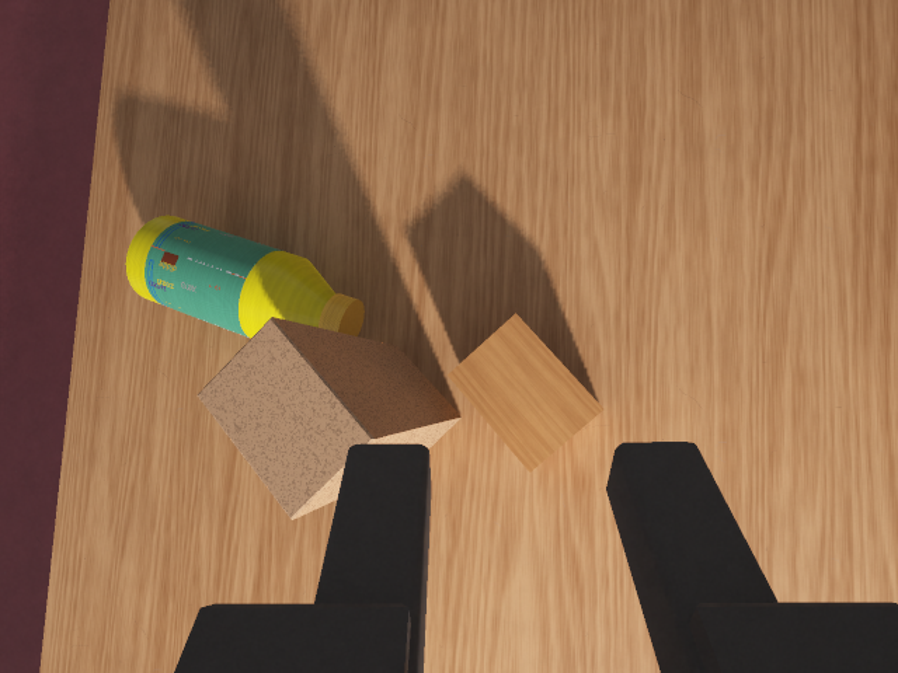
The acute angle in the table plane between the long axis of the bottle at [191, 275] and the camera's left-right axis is 19 deg.
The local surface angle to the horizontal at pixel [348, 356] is 90 deg.
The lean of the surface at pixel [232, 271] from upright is 76 deg.
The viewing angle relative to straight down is 15 deg.
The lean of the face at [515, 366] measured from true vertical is 90 deg.
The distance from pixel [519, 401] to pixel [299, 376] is 12cm.
